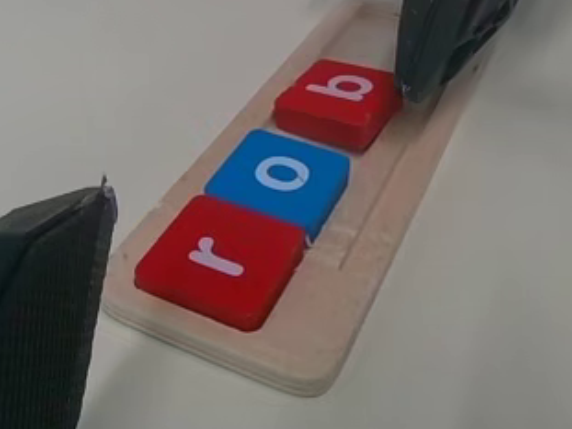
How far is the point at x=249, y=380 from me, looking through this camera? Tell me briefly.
The camera depth at the point at x=249, y=380 is 161mm.

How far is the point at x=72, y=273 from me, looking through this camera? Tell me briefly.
The camera depth at the point at x=72, y=273 is 89mm.

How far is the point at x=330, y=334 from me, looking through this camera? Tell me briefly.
The camera depth at the point at x=330, y=334 is 164mm.

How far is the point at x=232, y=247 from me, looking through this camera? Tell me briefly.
The camera depth at the point at x=232, y=247 is 174mm.

